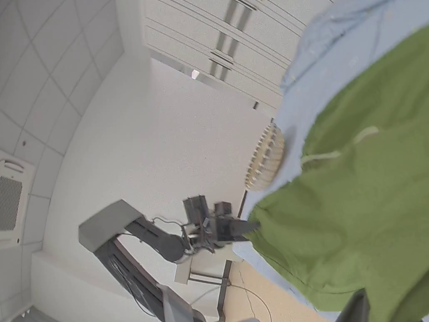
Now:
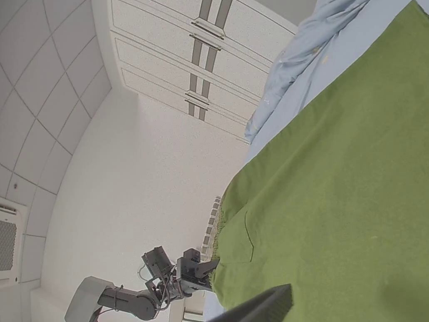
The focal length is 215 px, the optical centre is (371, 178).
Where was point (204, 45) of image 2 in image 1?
[240, 4]
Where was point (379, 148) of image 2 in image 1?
out of view
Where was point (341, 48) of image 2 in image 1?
[406, 5]
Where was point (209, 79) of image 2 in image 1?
[238, 39]
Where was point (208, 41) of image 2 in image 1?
[245, 0]
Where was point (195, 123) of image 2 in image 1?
[214, 85]
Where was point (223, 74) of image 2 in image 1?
[255, 34]
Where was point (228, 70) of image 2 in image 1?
[260, 30]
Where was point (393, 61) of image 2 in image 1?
out of view
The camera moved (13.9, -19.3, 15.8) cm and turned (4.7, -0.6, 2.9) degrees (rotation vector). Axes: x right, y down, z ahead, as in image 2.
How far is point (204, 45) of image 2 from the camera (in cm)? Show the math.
Same point in image 1: (240, 4)
Lens distortion: too large to triangulate
Depth ≈ 104.9 cm
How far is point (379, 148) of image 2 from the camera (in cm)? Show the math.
Same point in image 1: out of view, so can't triangulate
Depth ≈ 13.7 cm
